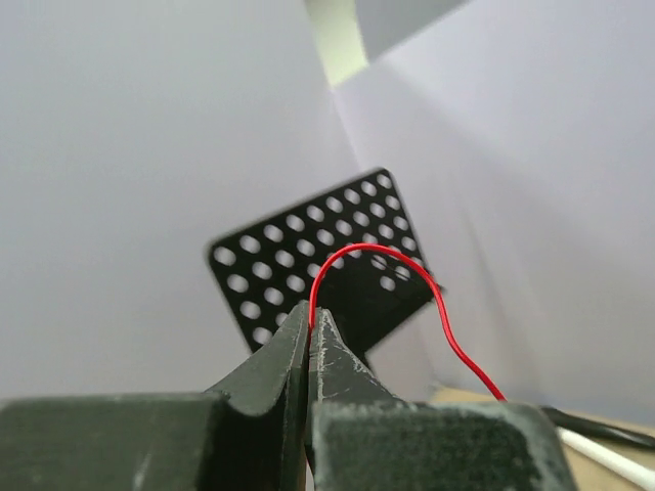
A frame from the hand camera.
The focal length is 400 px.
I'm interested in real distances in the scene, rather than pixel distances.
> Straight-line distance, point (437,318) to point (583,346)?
approximately 37cm
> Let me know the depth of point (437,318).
approximately 114cm
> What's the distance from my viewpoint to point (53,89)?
approximately 64cm
